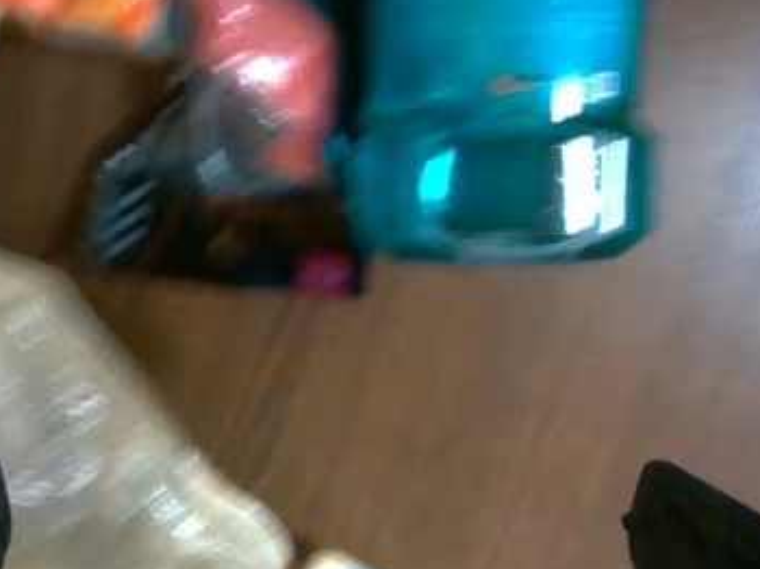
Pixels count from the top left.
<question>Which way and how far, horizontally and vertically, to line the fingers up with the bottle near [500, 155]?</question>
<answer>right by 1.8 inches, up by 0.6 inches</answer>
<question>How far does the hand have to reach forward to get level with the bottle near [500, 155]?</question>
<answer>3.8 inches</answer>
